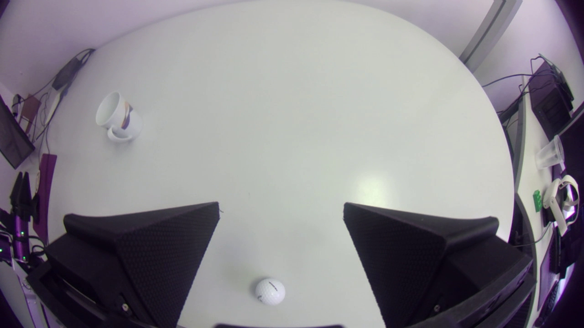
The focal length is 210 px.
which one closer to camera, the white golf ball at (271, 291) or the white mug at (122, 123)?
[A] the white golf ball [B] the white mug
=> [A] the white golf ball
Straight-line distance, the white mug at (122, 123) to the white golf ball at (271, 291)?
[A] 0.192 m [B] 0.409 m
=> [B] 0.409 m
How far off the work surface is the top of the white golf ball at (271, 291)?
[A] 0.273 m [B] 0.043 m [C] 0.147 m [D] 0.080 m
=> [B] 0.043 m
